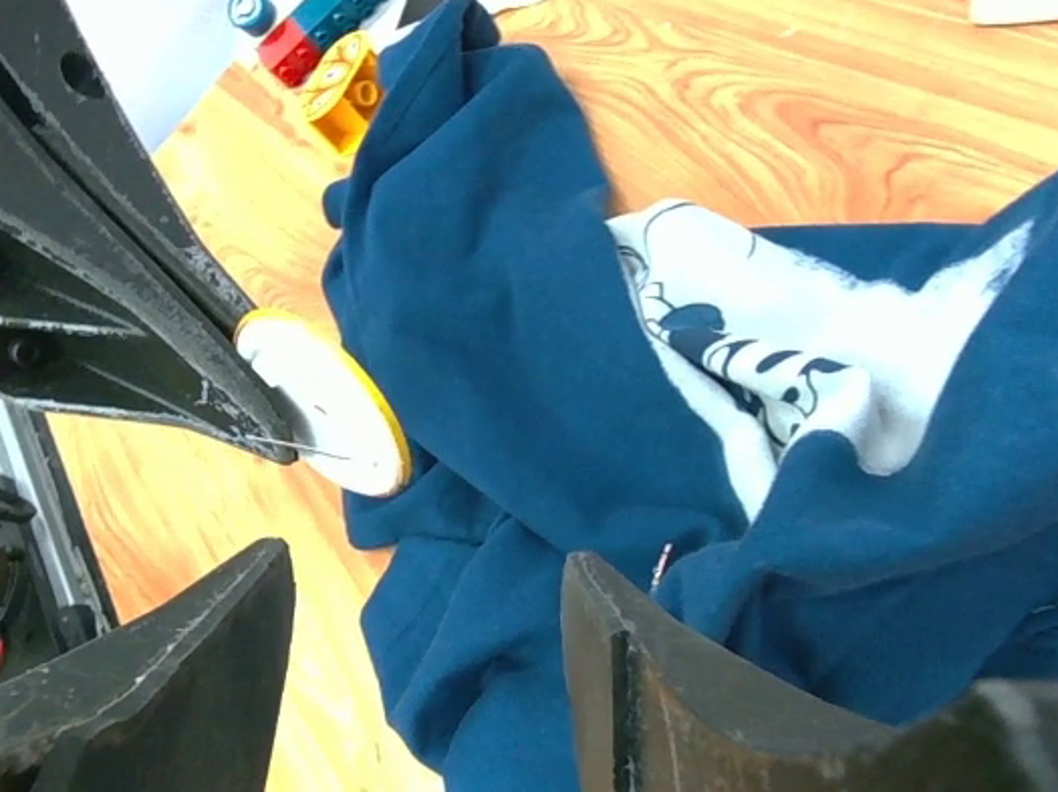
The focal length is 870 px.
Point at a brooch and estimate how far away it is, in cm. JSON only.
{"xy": [325, 404], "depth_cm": 16.2}
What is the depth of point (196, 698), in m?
0.096
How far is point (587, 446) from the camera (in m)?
0.293
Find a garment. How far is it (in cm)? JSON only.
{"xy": [490, 240], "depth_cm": 37.1}
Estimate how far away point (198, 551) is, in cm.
42.7
